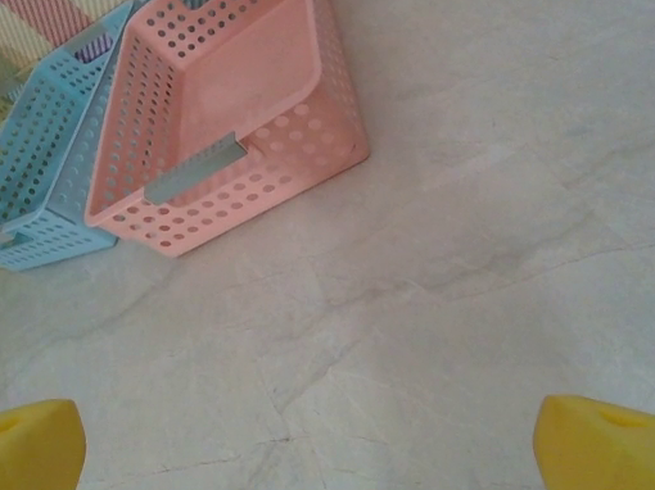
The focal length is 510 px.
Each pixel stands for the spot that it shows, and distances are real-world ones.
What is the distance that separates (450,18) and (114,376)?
14.88 inches

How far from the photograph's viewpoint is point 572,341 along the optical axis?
0.234 m

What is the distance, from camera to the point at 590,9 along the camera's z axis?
31.1 cm

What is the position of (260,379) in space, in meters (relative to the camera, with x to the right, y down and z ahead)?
(-0.043, 0.084, 0.318)

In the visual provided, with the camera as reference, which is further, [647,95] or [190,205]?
[190,205]

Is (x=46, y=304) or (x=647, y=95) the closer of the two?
(x=647, y=95)

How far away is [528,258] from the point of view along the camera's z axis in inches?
10.30

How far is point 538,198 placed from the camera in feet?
0.899

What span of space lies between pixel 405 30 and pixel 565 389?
0.291m

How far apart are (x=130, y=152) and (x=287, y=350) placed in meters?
0.244

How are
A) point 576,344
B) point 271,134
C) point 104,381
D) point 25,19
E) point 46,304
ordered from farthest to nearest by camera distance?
point 25,19, point 46,304, point 104,381, point 271,134, point 576,344

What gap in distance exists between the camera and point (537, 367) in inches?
9.31

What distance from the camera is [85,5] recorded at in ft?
1.914

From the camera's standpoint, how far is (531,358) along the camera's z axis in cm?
24.0

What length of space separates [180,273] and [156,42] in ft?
0.937

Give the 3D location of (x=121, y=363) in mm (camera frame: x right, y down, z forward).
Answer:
(-166, 96, 398)

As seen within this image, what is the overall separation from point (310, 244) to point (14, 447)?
279mm

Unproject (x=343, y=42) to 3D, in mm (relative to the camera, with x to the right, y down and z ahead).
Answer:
(14, -175, 433)

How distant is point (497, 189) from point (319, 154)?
0.115m

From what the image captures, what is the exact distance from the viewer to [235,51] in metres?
0.526

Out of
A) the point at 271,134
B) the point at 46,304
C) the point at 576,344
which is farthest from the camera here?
the point at 46,304

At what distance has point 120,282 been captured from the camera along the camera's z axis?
0.451m
